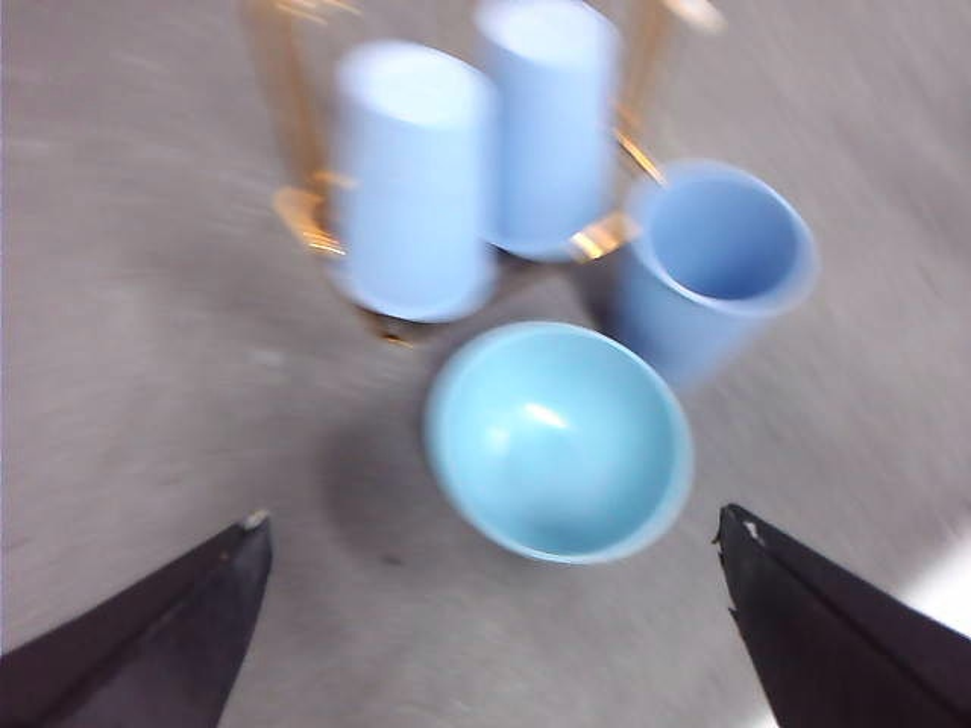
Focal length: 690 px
Query: If a grasp were aimed at the exact centre of this view, on which side of the cup would the gripper close, left or right?
A. right
B. left
Result: B
Query: To separate the cup from the gripper, is it good advice to move the cup toward the camera image's right?
A. yes
B. no
Result: A
